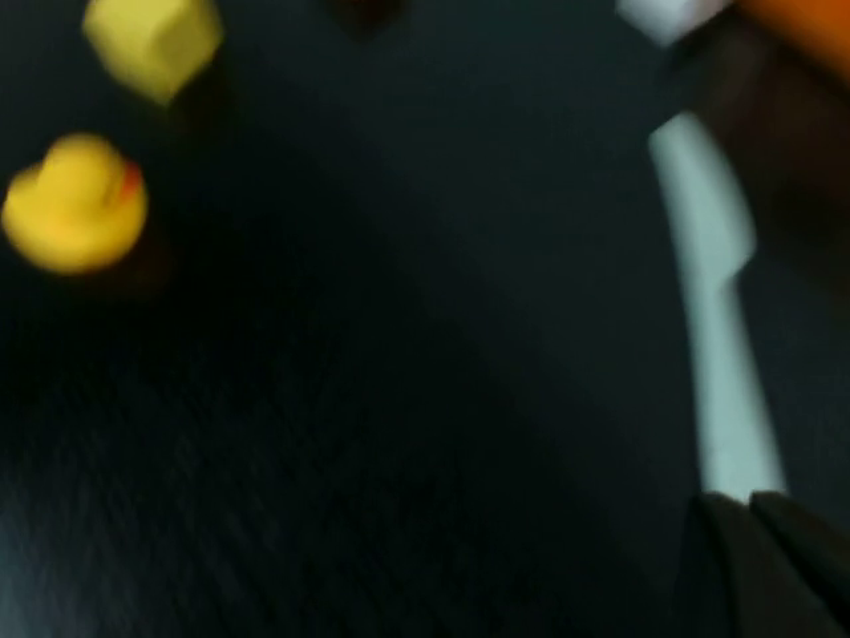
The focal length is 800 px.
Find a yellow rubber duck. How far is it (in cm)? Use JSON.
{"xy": [73, 206], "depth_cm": 30.1}
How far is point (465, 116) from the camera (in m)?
0.346
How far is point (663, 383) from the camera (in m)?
0.295
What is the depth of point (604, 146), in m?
0.339
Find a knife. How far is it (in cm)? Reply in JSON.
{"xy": [717, 306], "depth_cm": 30.8}
